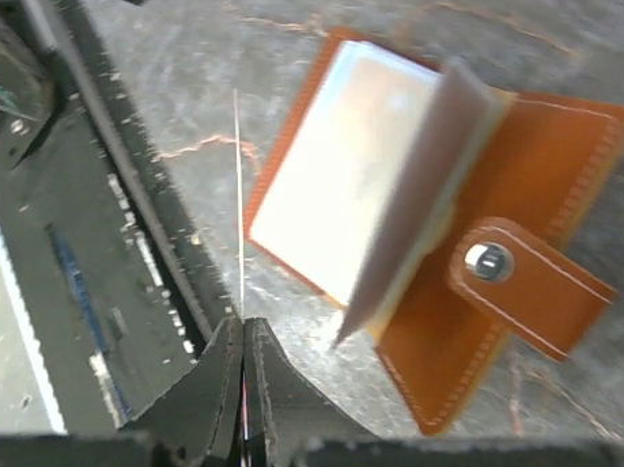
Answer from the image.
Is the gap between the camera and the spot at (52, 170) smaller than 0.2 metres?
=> No
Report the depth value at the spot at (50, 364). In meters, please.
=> It's about 0.35 metres away.
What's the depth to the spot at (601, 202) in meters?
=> It's about 0.20 metres away.
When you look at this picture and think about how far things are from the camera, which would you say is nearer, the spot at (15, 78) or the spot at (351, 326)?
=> The spot at (15, 78), it seems.
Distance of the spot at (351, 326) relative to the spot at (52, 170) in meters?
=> It's about 0.25 metres.
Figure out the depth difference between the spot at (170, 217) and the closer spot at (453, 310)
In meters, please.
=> 0.12 metres farther.
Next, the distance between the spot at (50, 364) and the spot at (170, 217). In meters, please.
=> 0.13 metres or so.
